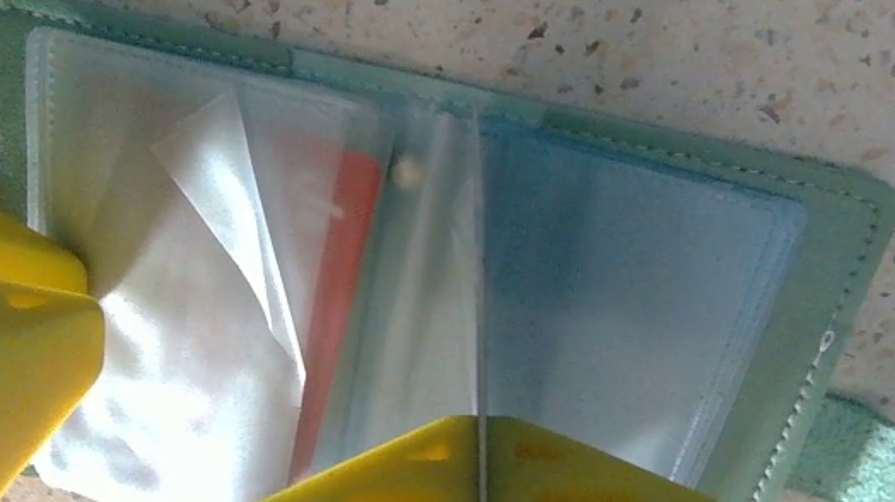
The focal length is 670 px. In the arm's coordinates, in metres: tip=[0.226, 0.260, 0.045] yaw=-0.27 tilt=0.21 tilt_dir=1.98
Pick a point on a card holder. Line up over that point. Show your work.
Card holder: at (678, 277)
Where the gripper would land: (503, 347)
Error right in the picture ≈ 0.029 m
Error up in the picture ≈ 0.015 m
Picture right, in the arm's axes = (cos(yaw), sin(yaw)) = (cos(-0.27), sin(-0.27)) = (0.964, -0.267)
Picture up, in the arm's axes = (-sin(yaw), cos(yaw)) = (0.267, 0.964)
Move = error right × picture right + error up × picture up = 0.029 × (0.964, -0.267) + 0.015 × (0.267, 0.964) = (0.032, 0.007) m
New position = tip + move = (0.226, 0.260) + (0.032, 0.007) = (0.258, 0.267) m
Distance to move = √(0.032² + 0.007²) = 0.033 m
Lined up already (within 0.02 m)? 0.033 ≥ 0.02, so no
